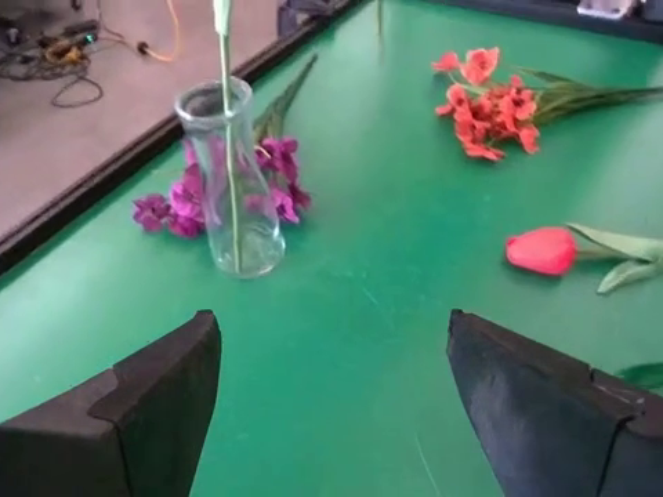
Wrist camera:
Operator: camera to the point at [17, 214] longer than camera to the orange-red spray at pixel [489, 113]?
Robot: yep
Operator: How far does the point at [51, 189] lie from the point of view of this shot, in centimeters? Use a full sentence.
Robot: The distance from the camera to the point at [51, 189] is 166.7 centimeters.
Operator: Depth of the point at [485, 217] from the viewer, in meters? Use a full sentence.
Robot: The distance between the lens and the point at [485, 217] is 0.383 meters.
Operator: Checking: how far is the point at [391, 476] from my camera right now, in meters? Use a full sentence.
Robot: From where the picture was taken, the point at [391, 476] is about 0.258 meters away.
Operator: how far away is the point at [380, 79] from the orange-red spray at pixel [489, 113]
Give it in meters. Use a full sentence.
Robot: Going straight from the orange-red spray at pixel [489, 113] to the point at [380, 79] covers 0.151 meters.
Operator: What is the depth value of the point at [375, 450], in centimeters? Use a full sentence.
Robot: The distance from the camera to the point at [375, 450] is 26.7 centimeters.
